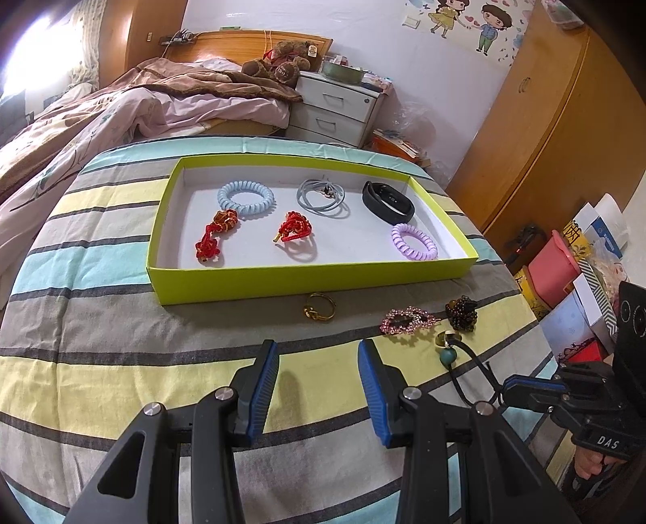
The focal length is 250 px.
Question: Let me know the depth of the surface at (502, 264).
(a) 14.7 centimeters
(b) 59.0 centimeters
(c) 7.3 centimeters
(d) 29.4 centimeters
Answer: d

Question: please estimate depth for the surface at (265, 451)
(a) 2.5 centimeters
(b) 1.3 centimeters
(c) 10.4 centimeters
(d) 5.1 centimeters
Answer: c

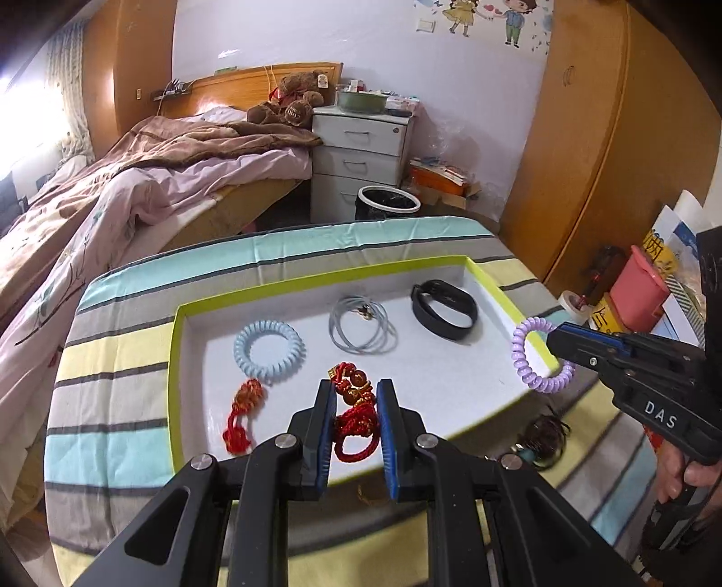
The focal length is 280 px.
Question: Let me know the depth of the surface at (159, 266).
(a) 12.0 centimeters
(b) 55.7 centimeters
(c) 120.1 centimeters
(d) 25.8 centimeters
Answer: d

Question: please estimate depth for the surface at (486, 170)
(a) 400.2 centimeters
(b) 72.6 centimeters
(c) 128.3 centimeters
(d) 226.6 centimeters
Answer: c

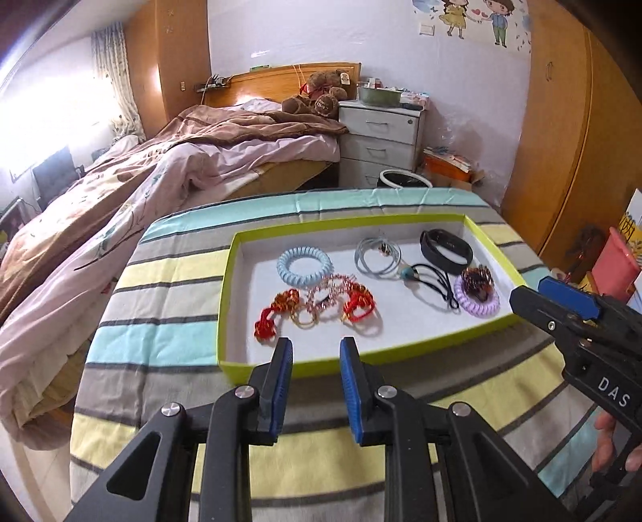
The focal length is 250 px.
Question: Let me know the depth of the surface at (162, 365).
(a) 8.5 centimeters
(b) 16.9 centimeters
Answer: b

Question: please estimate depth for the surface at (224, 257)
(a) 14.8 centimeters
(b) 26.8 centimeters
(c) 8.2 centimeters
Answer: b

